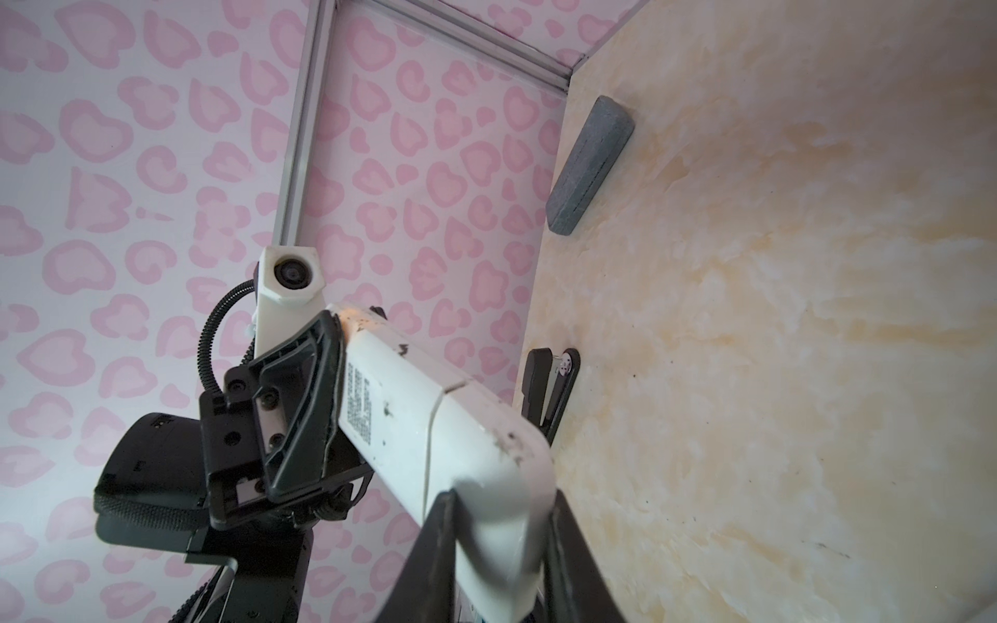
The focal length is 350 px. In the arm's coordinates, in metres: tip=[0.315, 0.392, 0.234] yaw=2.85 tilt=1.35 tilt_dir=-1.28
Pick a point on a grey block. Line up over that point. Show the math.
Grey block: pixel (607, 128)
Going straight down, the gripper lands at: (491, 512)
Error right in the picture ~ -0.097 m, ignoring height (the point only appears right of the landing spot because of the viewpoint)
Error up in the picture ~ 0.371 m
Picture right, in the arm's axes = (cos(yaw), sin(yaw)) = (cos(2.85), sin(2.85)) = (-0.958, 0.287)
Picture up, in the arm's axes = (-sin(yaw), cos(yaw)) = (-0.287, -0.958)
Move = error right * picture right + error up * picture up = -0.097 * (-0.958, 0.287) + 0.371 * (-0.287, -0.958) = (-0.014, -0.383) m
Goal = tip + move = (0.315, 0.392) + (-0.014, -0.383) = (0.301, 0.009) m
Distance to move = sqrt((-0.014)**2 + (-0.383)**2) = 0.383 m
Lined up to begin with (within 0.02 m)? 0.383 >= 0.02, so no
